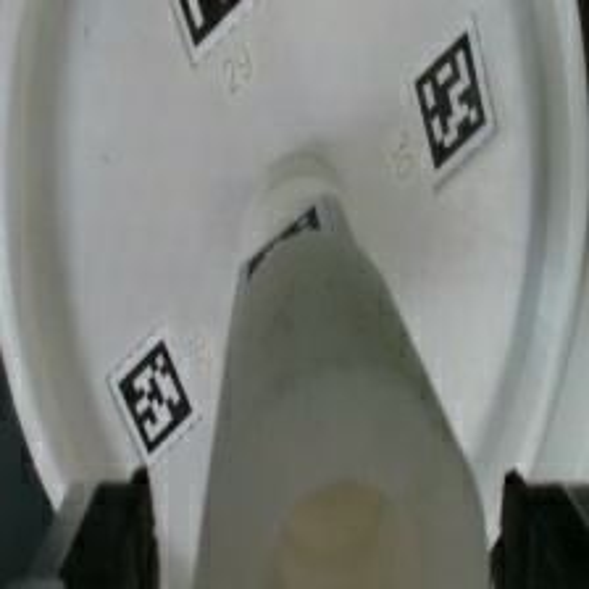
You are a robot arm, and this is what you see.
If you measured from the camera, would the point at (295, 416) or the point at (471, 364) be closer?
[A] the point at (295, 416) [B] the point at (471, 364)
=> [A] the point at (295, 416)
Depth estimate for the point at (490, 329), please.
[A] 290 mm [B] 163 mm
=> [B] 163 mm
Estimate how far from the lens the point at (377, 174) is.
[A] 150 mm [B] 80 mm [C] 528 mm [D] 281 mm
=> [A] 150 mm
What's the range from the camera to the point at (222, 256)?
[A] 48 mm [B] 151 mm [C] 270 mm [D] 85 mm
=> [B] 151 mm
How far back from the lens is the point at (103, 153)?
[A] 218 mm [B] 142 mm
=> [B] 142 mm
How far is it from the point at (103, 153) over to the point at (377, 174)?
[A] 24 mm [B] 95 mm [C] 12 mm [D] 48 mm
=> [B] 95 mm
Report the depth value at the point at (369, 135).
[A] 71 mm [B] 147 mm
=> [B] 147 mm
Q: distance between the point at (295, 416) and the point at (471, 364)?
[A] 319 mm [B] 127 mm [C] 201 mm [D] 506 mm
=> [B] 127 mm
